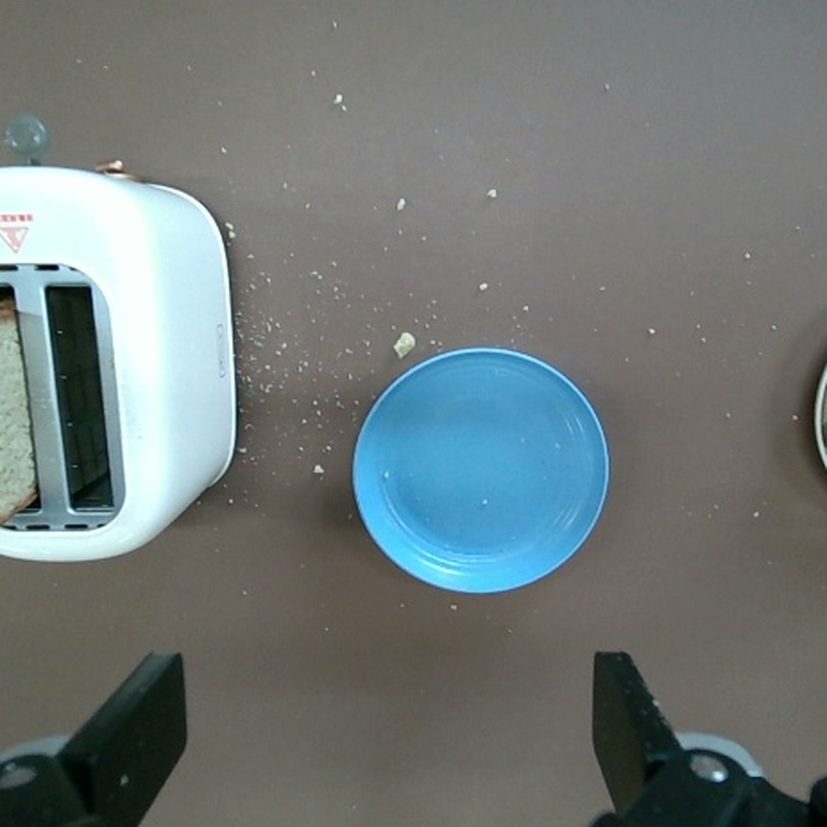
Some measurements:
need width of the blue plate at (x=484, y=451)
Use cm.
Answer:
~19.8 centimeters.
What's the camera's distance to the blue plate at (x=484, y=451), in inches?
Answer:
~21.7 inches.
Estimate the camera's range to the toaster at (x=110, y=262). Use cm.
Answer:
~36.3 centimeters.
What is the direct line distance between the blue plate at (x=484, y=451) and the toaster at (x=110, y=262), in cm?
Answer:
~30.4 centimeters.
